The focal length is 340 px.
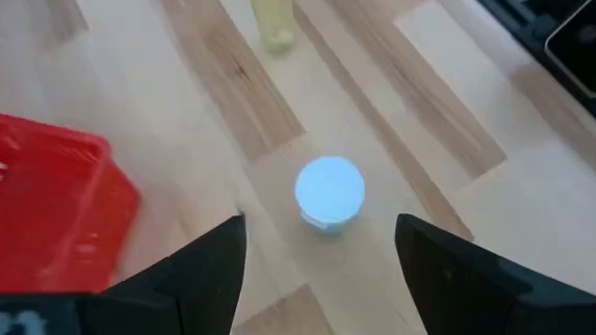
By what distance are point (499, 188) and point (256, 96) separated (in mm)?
149

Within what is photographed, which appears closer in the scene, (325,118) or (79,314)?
(79,314)

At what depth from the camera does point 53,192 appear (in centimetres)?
19.9

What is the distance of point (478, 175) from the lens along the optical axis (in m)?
0.186

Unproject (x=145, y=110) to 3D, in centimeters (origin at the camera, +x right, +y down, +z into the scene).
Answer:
(-9.8, -3.6, 21.4)

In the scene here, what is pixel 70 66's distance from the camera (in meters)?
0.229

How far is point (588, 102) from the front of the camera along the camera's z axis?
19.0cm

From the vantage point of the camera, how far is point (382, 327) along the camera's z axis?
16.9cm

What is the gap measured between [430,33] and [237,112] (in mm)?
132

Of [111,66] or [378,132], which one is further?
[111,66]

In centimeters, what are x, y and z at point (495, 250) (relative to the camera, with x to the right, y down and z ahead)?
(10.3, 4.3, 17.5)

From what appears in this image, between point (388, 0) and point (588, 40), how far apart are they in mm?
112

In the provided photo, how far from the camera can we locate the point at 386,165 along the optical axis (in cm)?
19.1

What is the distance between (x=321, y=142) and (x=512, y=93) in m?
0.116

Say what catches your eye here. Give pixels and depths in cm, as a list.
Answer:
- pill bottle [330, 192]: 12.7 cm

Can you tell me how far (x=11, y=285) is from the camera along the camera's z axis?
7.25 inches

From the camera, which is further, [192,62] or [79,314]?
[192,62]

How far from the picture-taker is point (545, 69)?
0.201 metres
